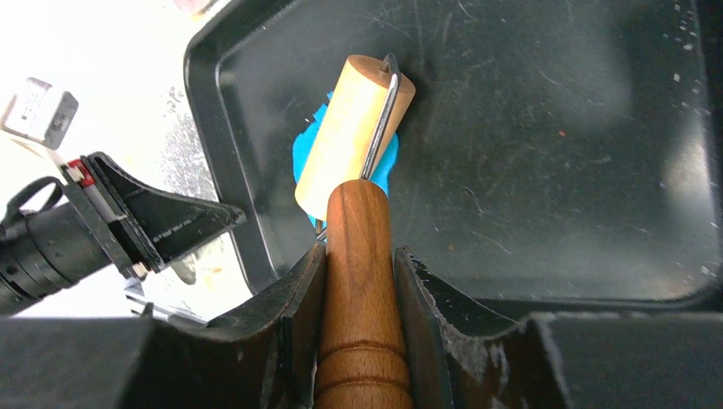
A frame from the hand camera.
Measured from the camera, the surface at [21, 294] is 24.8cm away.
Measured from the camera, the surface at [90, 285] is 66.9cm away.
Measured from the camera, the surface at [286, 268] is 33.5cm away.
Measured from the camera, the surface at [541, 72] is 16.6cm away.
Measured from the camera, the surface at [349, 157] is 20.3cm away.
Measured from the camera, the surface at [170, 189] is 43.0cm away.
